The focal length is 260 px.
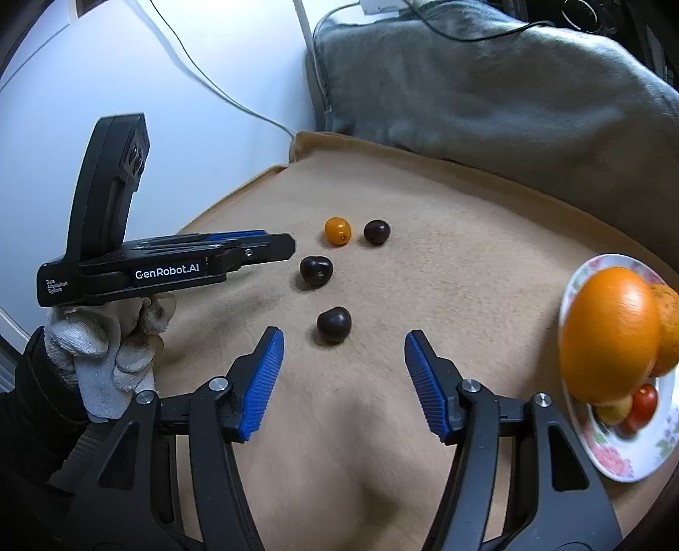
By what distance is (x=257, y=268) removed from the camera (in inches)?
9.75

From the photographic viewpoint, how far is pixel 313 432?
0.138 metres

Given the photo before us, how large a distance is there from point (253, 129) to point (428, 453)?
0.410 m

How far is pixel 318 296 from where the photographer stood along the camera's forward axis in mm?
211

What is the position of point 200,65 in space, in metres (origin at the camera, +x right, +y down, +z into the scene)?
(-0.180, -0.257, 0.220)

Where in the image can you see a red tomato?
(643, 404)

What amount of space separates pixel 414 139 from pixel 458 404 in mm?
296

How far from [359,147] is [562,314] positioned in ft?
1.035

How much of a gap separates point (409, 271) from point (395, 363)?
78 millimetres

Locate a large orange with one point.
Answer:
(609,335)

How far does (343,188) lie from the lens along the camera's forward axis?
303 mm

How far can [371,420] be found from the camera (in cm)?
13.8

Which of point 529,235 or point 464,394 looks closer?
point 464,394

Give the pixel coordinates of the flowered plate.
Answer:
[628,457]

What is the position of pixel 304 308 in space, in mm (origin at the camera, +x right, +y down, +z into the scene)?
(-29, 33, 205)

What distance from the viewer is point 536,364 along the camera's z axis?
0.424 ft

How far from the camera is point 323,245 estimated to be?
9.75 inches

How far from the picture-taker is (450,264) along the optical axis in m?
0.201

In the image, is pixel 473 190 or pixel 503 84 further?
pixel 473 190

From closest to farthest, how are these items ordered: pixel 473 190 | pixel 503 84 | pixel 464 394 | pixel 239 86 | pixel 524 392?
pixel 464 394
pixel 524 392
pixel 503 84
pixel 473 190
pixel 239 86
